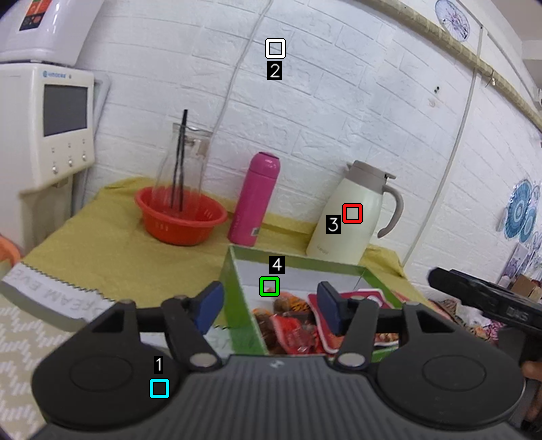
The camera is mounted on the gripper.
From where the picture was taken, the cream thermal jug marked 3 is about fifty-three centimetres away.
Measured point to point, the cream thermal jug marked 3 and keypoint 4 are twenty-five centimetres apart.
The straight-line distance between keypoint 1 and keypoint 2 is sixty-one centimetres.
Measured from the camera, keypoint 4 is forty-two centimetres away.
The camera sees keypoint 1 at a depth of four centimetres.
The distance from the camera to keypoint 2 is forty-seven centimetres.
